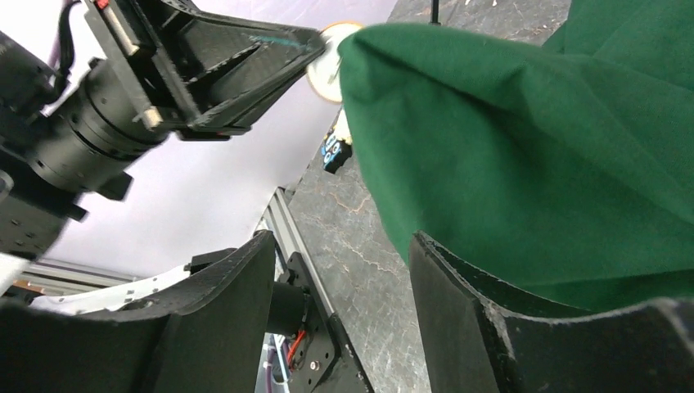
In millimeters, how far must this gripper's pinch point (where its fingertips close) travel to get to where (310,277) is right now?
350

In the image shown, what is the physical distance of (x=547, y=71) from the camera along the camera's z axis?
0.149 metres

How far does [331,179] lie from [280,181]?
0.658ft

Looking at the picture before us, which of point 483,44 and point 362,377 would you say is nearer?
point 483,44

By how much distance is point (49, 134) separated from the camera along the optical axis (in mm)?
223

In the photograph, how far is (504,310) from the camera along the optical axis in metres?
0.066

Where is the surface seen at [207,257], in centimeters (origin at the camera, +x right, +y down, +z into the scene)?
(-15.5, 6.7, 39.8)

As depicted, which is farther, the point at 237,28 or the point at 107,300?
the point at 107,300

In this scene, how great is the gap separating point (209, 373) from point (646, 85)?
0.219 m

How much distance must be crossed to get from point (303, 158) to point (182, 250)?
0.984 ft

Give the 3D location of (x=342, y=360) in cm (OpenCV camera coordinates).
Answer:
(-0.3, 17.3, 37.4)

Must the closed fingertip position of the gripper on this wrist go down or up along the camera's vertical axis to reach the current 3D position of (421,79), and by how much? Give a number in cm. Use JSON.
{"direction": "up", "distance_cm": 7.4}

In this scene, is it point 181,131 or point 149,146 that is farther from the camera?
point 149,146

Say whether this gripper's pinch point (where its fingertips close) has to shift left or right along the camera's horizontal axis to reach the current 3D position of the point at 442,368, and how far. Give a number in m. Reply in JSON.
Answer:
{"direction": "right", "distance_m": 0.029}

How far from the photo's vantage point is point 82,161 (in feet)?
0.751

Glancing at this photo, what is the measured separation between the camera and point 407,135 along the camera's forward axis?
163 millimetres

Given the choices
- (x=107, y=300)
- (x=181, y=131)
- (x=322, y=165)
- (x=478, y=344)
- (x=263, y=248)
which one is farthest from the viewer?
(x=322, y=165)

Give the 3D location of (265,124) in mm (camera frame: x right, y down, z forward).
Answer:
(-145, -134, 646)

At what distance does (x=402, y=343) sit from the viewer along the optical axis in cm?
31.7

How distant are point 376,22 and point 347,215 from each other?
37.8 cm

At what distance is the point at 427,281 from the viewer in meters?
0.115

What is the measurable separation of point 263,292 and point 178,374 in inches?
2.40

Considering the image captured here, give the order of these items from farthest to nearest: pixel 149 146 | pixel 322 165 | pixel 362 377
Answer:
pixel 322 165, pixel 362 377, pixel 149 146

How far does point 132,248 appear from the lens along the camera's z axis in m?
0.660

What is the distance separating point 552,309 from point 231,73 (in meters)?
0.196

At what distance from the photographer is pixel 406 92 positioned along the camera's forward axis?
0.554ft

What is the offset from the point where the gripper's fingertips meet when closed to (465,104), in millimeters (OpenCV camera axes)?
(58, -61, 16)
